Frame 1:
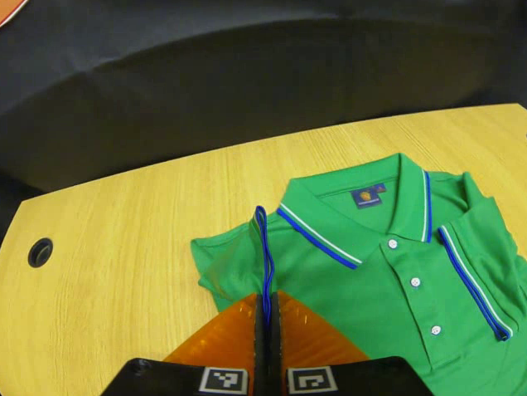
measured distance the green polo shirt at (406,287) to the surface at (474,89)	43.5 cm.
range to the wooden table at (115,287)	22.8 cm.
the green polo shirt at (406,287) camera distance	18.3 cm.
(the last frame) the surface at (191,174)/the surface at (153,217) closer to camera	The surface at (153,217).
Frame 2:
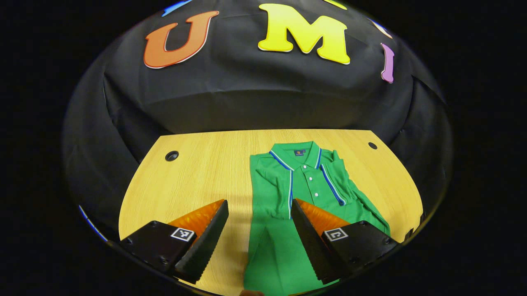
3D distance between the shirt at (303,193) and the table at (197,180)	27.0 cm.
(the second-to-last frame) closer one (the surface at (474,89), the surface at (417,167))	The surface at (417,167).
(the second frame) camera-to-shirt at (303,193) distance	28.4 cm.
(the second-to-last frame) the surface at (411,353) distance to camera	14.3 cm.
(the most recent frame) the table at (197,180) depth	31.6 cm.
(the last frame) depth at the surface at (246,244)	19.0 cm.
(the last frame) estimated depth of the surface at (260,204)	26.7 cm.
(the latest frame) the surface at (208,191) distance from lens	29.3 cm.
